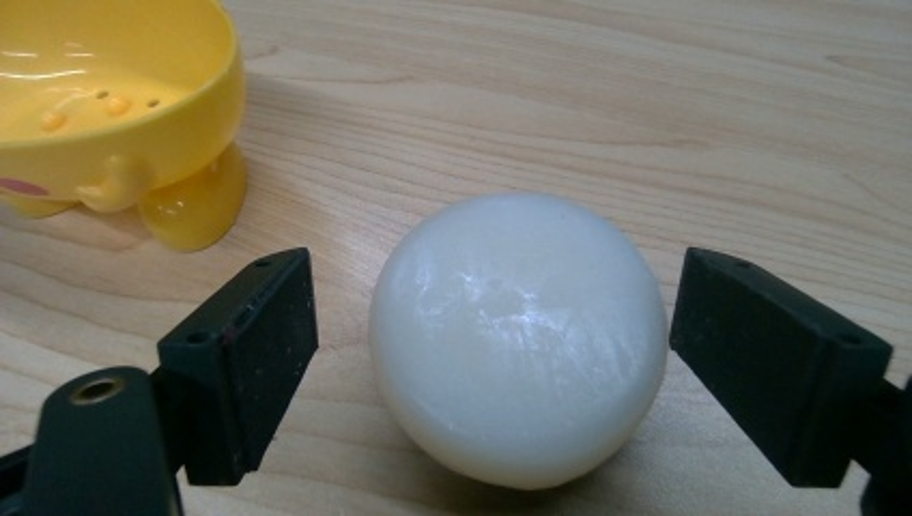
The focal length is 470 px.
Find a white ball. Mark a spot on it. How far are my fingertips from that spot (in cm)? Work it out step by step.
Where the fingertips would meet: pixel (492, 285), depth ~ 11.2 cm
White ball: pixel (517, 312), depth ~ 9.6 cm
Forward = object depth - fingertip depth = 9.6 - 11.2 = -1.6 cm
Right of the fingertips ~ 0.4 cm
Down from the fingertips ~ 0.5 cm
Total distance = sqrt(forward**2 + right**2 + down**2) = sqrt((-1.6)**2 + 0.4**2 + 0.5**2) = 1.7 cm
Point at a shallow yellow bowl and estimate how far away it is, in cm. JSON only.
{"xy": [121, 69], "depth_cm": 15.9}
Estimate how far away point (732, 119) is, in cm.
17.1
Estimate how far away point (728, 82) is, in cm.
18.1
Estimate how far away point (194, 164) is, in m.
0.126
